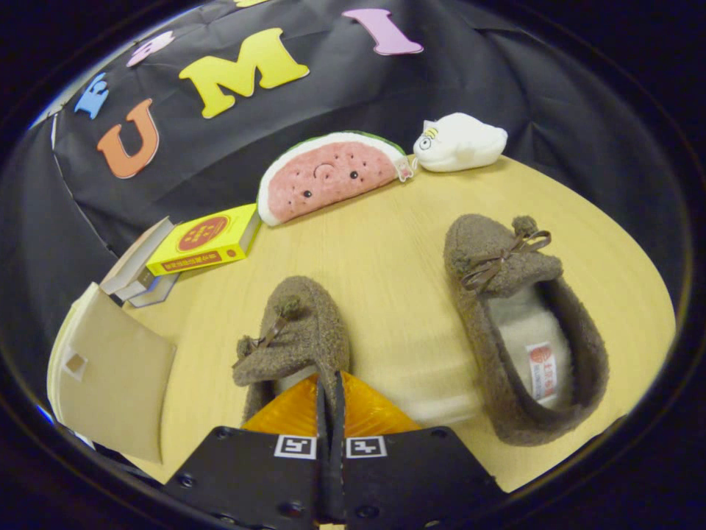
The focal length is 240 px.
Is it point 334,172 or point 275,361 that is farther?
point 334,172

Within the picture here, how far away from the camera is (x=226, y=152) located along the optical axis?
1.943 feet

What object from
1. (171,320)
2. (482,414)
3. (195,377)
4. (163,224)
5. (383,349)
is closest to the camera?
(482,414)

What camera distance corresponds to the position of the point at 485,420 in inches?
4.38

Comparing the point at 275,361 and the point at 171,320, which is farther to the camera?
the point at 171,320

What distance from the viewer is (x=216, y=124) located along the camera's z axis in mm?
517

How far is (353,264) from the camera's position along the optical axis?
0.974 ft

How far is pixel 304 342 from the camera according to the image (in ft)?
0.465

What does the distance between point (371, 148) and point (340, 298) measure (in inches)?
12.48

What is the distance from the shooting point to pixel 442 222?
30.7 cm

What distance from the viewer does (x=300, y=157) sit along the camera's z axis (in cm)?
38.8

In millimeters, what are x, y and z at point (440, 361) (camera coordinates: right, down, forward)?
(71, 88, 166)

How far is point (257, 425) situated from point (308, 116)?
0.771 metres

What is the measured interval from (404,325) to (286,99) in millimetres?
737

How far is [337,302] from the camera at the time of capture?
0.255 m

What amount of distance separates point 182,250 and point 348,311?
0.403 meters

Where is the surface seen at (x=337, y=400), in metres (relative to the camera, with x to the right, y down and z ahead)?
(-0.007, 0.080, 0.102)

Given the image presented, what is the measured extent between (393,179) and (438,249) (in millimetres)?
237

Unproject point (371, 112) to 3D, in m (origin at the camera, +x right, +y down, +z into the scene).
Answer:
(0.065, -0.533, 0.574)

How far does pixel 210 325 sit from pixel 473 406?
33.7 centimetres

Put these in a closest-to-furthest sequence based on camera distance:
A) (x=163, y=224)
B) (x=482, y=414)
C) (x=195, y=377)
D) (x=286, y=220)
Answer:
(x=482, y=414) → (x=195, y=377) → (x=286, y=220) → (x=163, y=224)

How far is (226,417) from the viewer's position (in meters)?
0.164
